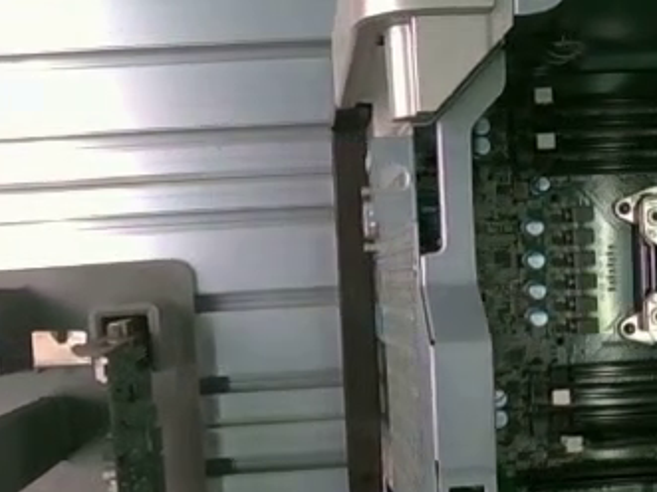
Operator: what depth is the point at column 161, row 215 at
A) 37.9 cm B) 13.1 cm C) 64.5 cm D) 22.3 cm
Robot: A
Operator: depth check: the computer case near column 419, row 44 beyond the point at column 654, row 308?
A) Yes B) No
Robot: B
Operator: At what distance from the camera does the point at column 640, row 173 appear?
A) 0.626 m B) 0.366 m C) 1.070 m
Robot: B
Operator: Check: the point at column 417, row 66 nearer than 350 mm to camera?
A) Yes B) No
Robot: A
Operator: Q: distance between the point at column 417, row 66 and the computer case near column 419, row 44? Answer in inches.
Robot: 0.2 in.
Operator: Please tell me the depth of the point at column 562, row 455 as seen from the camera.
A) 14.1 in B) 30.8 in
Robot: A
